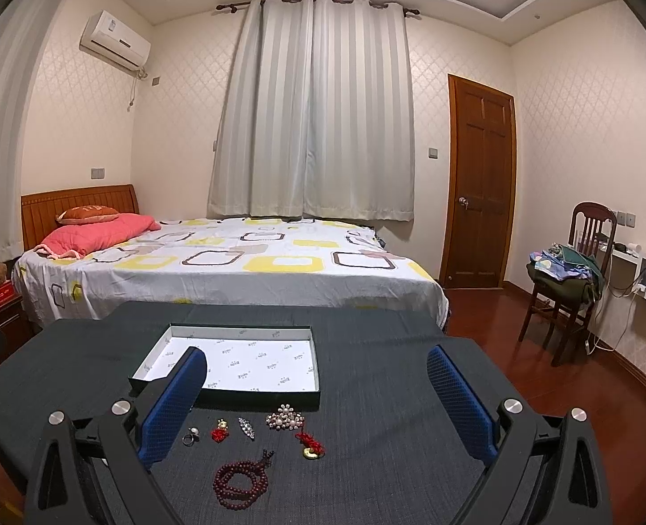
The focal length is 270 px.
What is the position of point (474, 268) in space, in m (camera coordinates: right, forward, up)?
(1.478, 2.376, -0.047)

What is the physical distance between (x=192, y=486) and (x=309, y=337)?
1.300 ft

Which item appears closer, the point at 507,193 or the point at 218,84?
the point at 218,84

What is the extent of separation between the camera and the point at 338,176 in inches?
81.00

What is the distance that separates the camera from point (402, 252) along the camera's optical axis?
231.4 centimetres

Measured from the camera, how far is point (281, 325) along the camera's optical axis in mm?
675

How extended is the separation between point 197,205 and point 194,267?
152.5cm

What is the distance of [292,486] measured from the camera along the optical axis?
0.242 meters

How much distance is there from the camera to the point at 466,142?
207.1cm

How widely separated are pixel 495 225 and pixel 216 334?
8.671 ft

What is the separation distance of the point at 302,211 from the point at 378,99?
1.136 metres

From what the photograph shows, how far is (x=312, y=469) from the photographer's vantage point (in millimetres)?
269

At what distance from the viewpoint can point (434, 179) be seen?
7.092ft

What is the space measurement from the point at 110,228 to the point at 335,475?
1.700 meters

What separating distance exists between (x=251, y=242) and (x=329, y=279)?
0.626 meters

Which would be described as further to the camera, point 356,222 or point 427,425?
point 356,222

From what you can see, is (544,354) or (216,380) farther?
(544,354)

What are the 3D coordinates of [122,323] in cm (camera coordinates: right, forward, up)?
(-53.4, 56.9, -15.8)

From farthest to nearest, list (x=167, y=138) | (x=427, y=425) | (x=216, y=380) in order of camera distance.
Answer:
(x=167, y=138)
(x=216, y=380)
(x=427, y=425)

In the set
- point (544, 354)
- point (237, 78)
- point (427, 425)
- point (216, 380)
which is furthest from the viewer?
point (237, 78)

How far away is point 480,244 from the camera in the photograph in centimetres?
231.6

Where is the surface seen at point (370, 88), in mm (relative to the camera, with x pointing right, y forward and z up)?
(398, 1896, 1430)

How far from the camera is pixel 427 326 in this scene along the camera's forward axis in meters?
0.678
